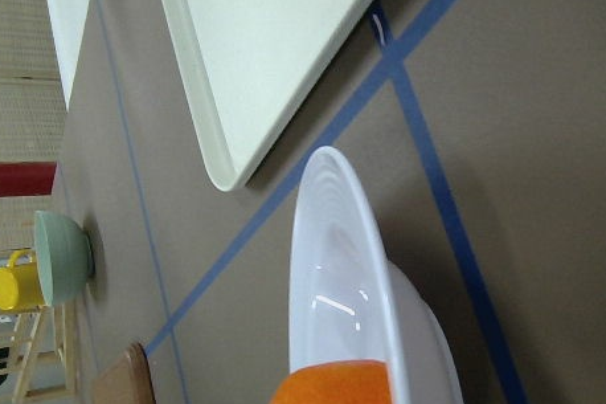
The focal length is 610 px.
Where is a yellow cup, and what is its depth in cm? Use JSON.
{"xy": [12, 284], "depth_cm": 92.6}
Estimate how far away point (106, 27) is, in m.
0.641
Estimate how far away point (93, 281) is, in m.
0.856
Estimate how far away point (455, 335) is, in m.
0.246
